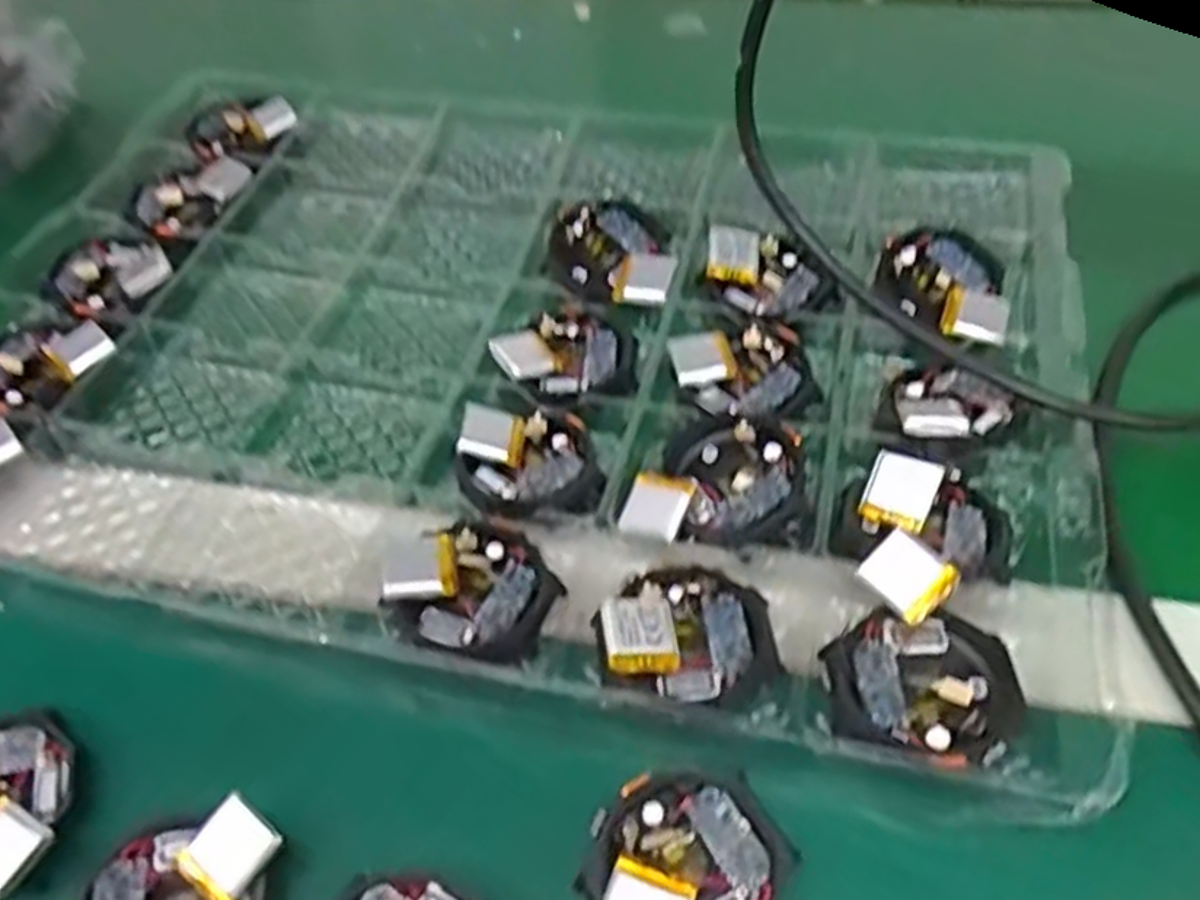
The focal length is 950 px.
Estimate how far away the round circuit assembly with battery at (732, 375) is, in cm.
36.0
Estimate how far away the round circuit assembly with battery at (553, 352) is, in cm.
37.6
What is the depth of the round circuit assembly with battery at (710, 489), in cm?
32.3
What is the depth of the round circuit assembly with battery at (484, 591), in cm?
30.5
